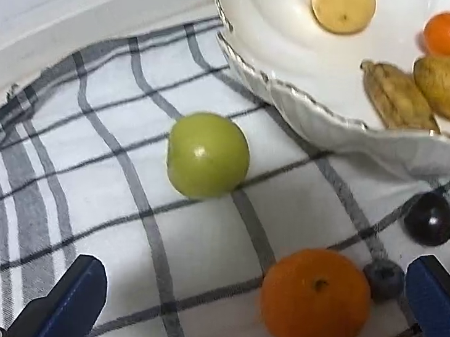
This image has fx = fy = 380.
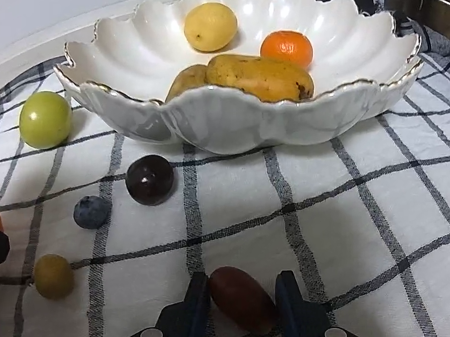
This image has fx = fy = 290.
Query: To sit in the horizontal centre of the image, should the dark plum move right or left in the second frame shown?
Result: right
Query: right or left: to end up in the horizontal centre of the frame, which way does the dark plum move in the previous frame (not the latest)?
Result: left
